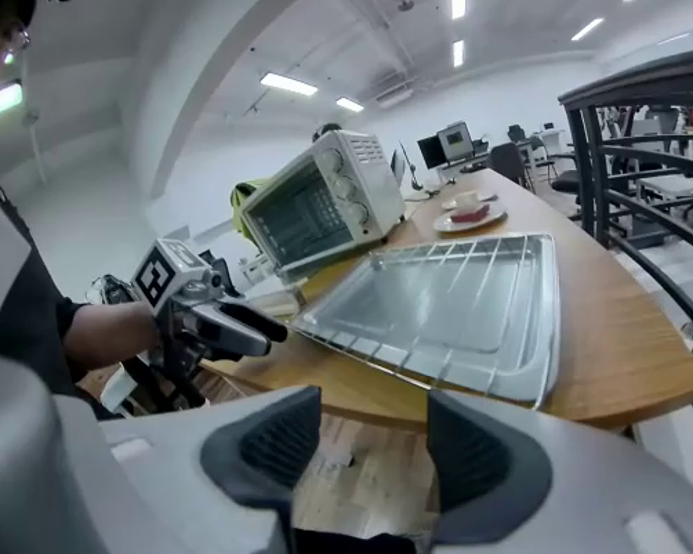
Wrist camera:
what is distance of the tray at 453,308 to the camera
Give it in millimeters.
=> 201
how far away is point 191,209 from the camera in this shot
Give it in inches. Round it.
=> 105
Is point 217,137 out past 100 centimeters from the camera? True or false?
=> True.
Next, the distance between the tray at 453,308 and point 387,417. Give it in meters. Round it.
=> 0.13
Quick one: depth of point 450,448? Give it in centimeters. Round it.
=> 6
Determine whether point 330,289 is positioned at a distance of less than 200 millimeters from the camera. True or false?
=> False.
